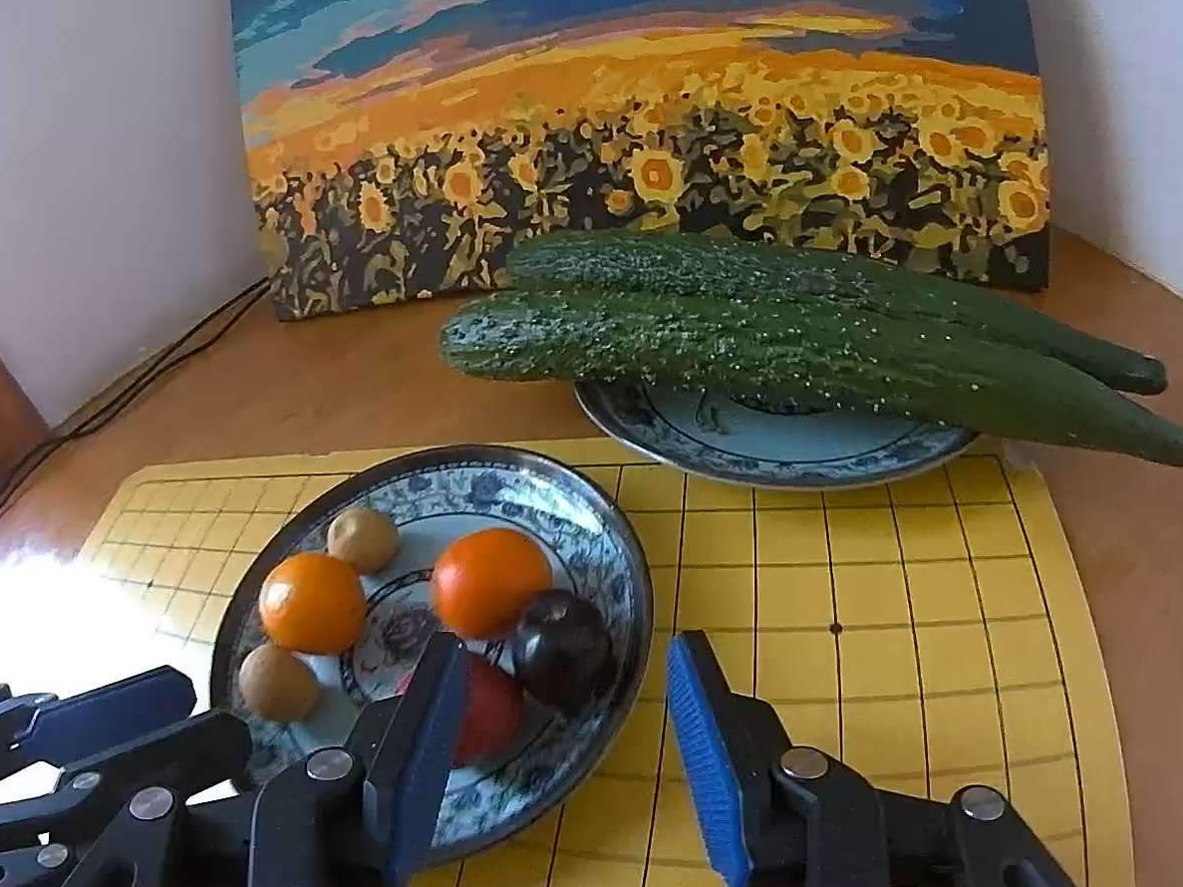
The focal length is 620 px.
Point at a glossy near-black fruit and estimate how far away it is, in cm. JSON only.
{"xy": [561, 646], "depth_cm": 14.5}
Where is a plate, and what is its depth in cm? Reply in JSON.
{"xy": [706, 435], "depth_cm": 21.5}
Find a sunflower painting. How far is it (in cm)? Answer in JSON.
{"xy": [495, 34], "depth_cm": 27.0}
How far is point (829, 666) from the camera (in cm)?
15.6
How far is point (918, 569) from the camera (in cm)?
16.8
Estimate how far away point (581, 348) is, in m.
0.207
